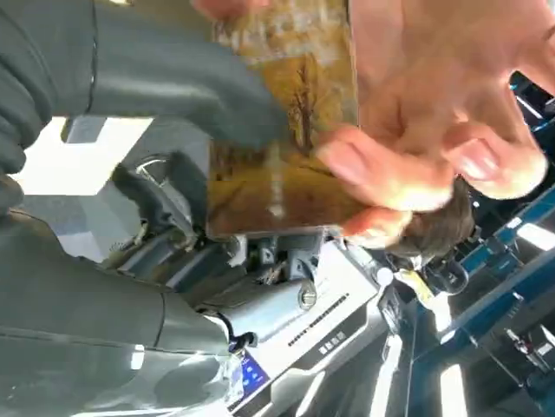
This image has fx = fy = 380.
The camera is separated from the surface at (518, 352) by 6.2 feet.
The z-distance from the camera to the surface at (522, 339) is 6.2 feet.
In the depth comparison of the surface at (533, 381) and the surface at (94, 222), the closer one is the surface at (94, 222).
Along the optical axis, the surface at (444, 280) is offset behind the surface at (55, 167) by 4.8 feet.
